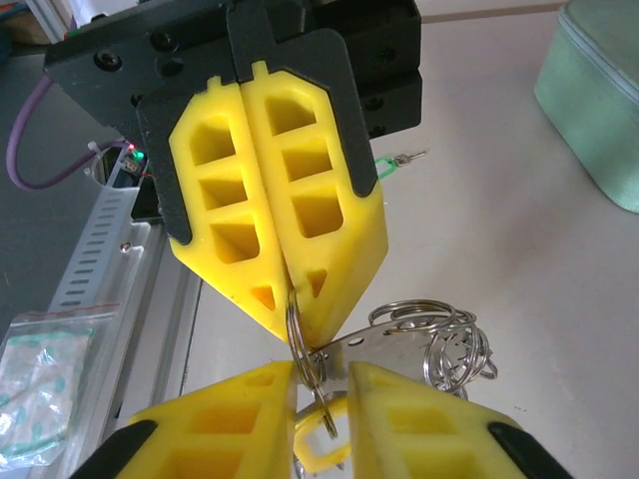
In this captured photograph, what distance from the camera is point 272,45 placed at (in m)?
0.093

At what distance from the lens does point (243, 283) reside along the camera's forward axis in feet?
0.292

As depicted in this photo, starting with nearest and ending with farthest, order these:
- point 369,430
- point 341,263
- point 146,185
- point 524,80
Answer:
point 369,430 < point 341,263 < point 146,185 < point 524,80

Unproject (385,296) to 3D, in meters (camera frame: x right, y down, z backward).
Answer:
(0.054, 0.045, -0.309)

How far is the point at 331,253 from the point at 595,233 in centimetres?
33.3

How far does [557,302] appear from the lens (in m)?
0.292

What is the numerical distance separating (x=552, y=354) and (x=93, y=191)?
0.450 meters

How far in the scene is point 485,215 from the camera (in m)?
0.350

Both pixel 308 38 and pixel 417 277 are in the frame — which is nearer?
pixel 308 38

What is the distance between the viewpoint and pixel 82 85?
4.30 inches

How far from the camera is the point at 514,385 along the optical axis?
0.259 meters

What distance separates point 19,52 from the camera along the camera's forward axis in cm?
64.7

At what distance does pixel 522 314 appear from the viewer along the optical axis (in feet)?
0.947

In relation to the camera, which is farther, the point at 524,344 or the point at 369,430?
the point at 524,344

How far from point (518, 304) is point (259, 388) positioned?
0.896ft

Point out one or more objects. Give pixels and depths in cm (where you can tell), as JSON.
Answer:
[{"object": "clear plastic bag", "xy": [40, 371]}, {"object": "ring", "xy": [300, 339]}, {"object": "green key", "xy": [386, 166], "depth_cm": 40.0}]

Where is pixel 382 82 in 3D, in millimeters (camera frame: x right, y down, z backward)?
(22, -54, -133)

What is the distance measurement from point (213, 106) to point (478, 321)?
0.854ft
